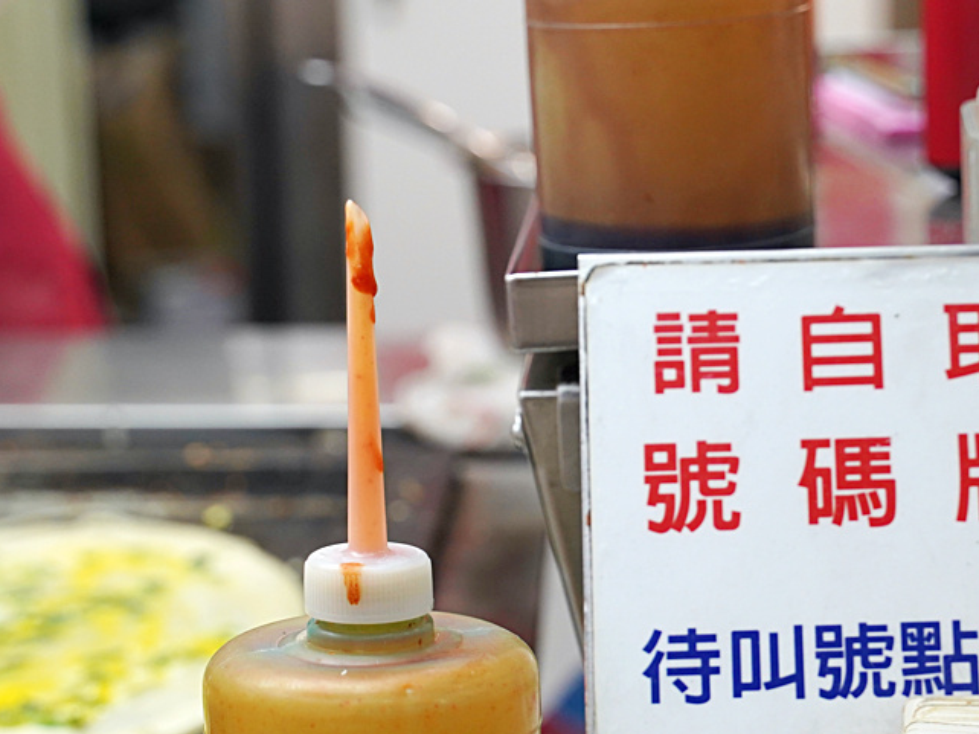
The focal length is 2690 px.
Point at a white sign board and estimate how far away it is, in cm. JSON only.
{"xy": [833, 510], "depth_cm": 84.4}
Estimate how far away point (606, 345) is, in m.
0.849
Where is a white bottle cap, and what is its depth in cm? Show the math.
Pixel: (366, 585)
Opposite edges: (304, 586), (430, 583)
Size in the image = √((430 − 304)² + (586 − 583)²) = 126 px
Real size ≈ 3.6 cm
Distance = focal length × real size / size in the image = 2690 × 3.6 / 126 = 76.9 cm
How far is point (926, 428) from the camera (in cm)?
84.9
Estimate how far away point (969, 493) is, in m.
0.846
